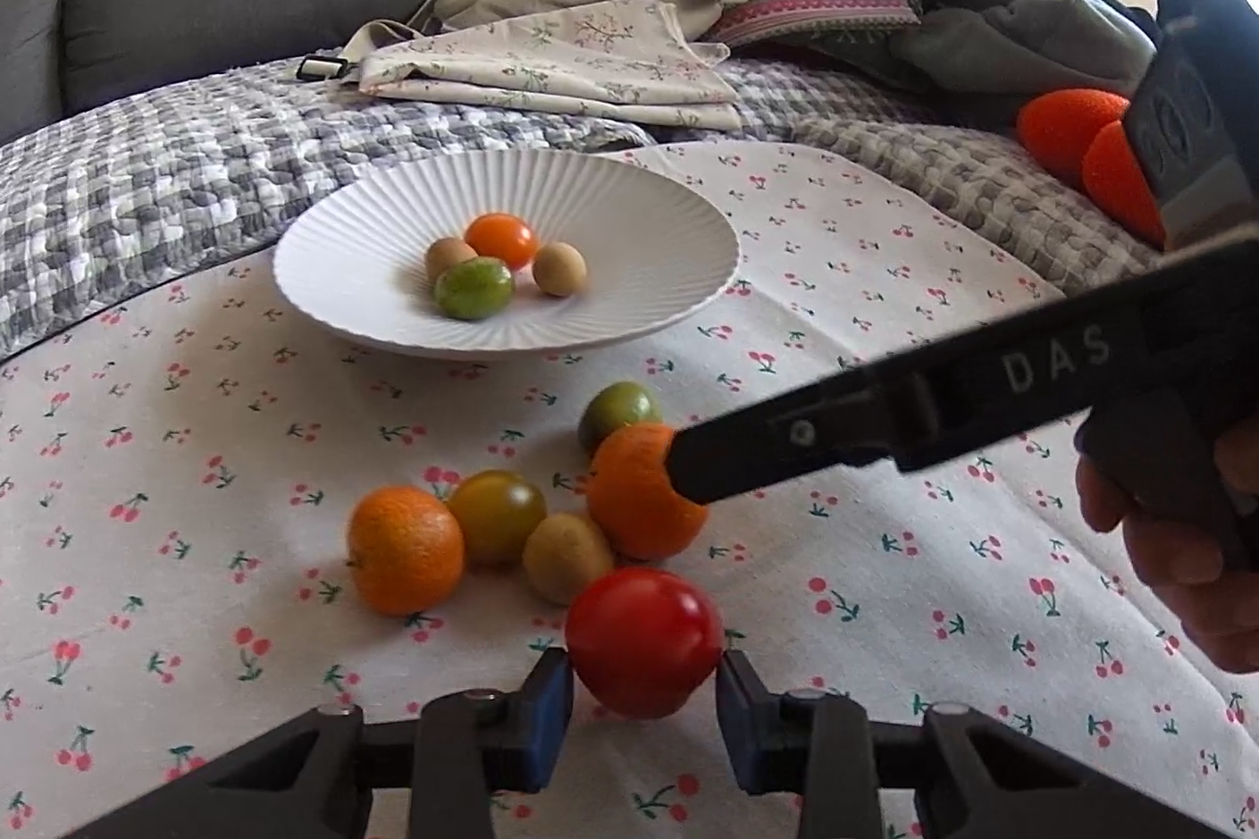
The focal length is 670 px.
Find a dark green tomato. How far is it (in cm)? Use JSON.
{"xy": [498, 517], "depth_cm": 19.3}
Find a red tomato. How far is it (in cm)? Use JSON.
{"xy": [643, 642], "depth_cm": 13.5}
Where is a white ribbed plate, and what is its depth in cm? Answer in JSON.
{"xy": [654, 265], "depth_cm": 30.2}
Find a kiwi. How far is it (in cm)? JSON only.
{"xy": [567, 557], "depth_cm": 18.5}
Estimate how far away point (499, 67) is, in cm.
39.9
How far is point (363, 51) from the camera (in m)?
0.54
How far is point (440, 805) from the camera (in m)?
0.07
